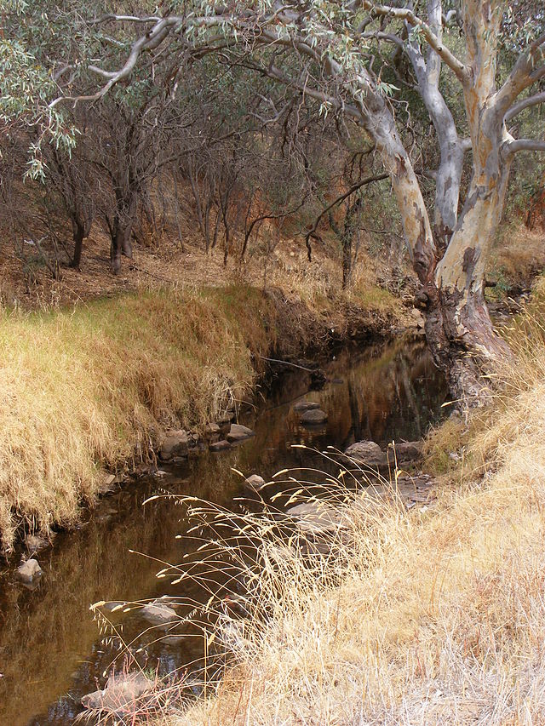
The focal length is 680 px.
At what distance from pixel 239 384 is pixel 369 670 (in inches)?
324

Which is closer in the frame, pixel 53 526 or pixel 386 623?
pixel 386 623

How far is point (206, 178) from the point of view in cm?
1717

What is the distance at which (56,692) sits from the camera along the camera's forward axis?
4609 millimetres

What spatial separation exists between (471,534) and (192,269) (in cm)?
1275

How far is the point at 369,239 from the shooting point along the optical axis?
745 inches

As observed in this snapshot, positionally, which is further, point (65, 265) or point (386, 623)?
point (65, 265)

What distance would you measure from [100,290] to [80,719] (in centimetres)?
925

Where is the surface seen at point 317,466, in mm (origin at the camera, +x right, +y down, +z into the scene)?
(594, 1380, 9039)

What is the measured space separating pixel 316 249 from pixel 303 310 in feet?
19.3

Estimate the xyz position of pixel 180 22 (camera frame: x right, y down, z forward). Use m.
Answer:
(-1.07, -3.95, 7.89)

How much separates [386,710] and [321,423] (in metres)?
8.27

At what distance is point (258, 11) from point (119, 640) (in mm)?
6243

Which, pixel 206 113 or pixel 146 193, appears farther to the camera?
pixel 146 193

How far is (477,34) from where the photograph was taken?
8000mm

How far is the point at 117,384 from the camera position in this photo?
8578 mm

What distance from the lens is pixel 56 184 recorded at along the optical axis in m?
11.6

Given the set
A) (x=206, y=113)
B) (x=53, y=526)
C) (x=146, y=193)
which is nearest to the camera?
(x=53, y=526)

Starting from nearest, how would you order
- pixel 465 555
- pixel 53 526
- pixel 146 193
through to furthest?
pixel 465 555
pixel 53 526
pixel 146 193

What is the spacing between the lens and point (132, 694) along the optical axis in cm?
401

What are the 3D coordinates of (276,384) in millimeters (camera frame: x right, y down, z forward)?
(73, 408, 13039)

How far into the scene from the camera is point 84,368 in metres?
8.33

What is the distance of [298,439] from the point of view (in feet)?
32.9
